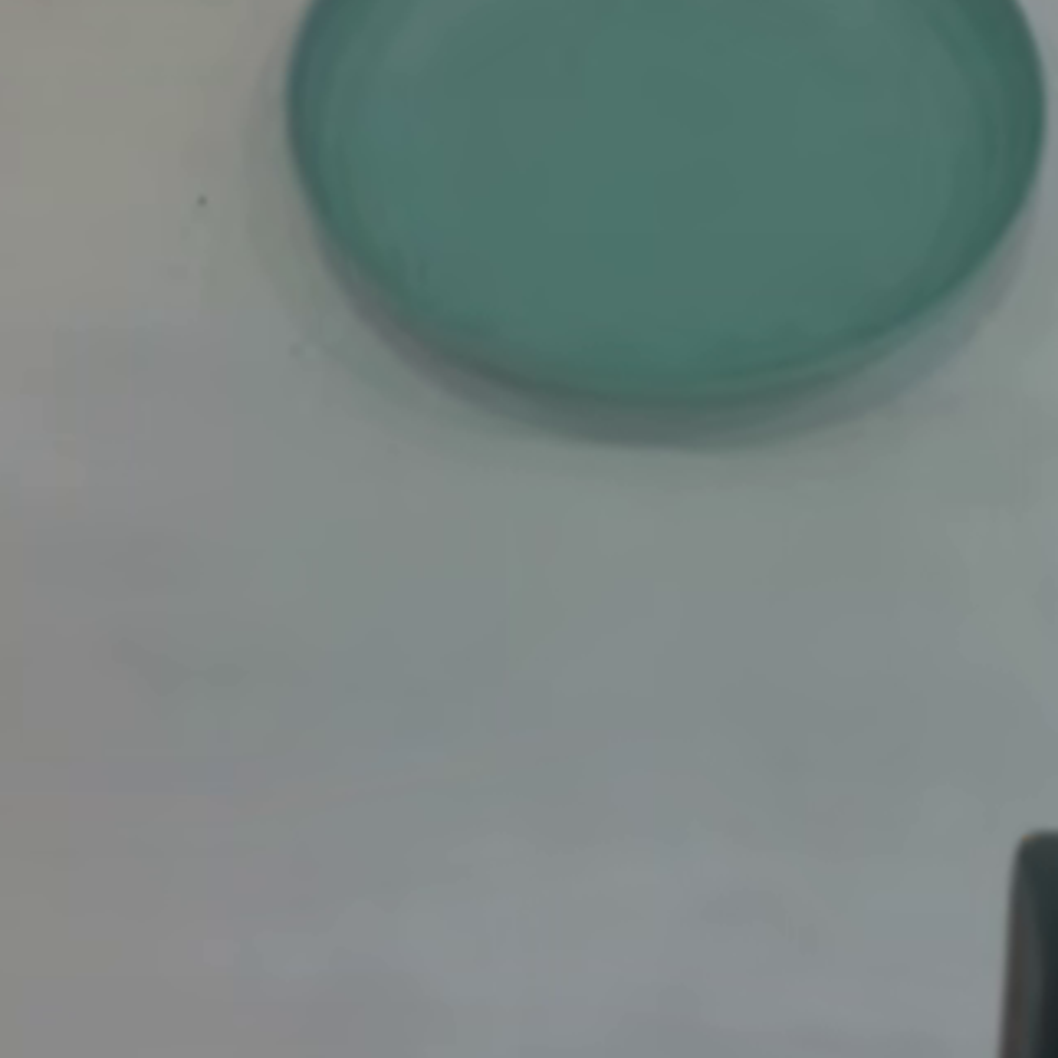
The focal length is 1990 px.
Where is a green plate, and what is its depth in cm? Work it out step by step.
Position in the image: (665, 103)
Opposite edges: (290, 111), (1039, 111)
Size in the image = 1039 - 290 = 749 px
Real size: about 20.1 cm
Depth = focal length * real size / size in the image = 1990 * 20.1 / 749 = 53.4 cm
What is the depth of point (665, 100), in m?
0.552
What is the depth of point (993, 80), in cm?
54.6
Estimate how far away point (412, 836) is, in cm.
44.8
